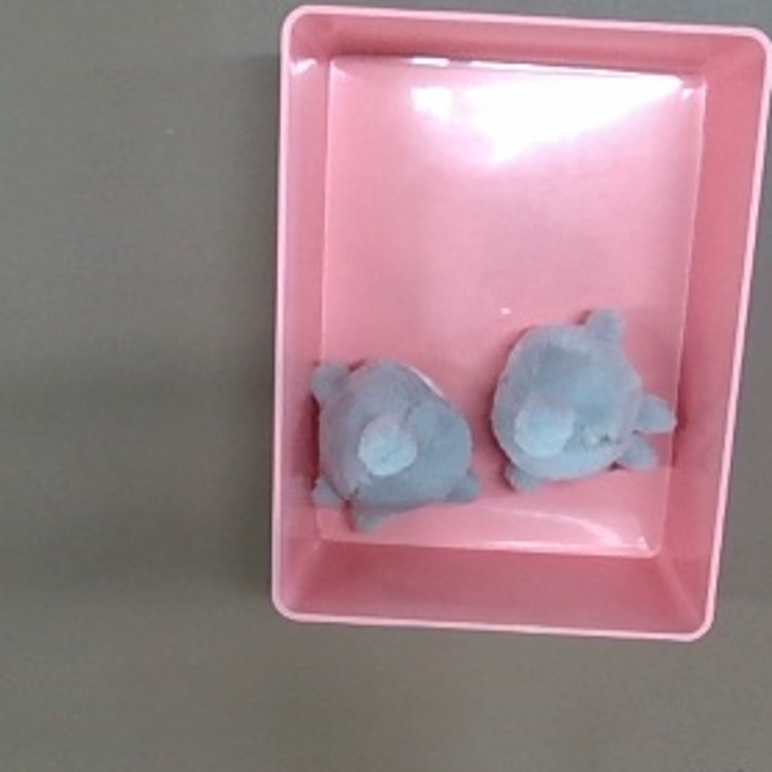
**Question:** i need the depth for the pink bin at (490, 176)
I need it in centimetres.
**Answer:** 63.3

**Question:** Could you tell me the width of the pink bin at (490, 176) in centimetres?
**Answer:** 24.5

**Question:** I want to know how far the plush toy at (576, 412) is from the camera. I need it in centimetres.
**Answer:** 58.9

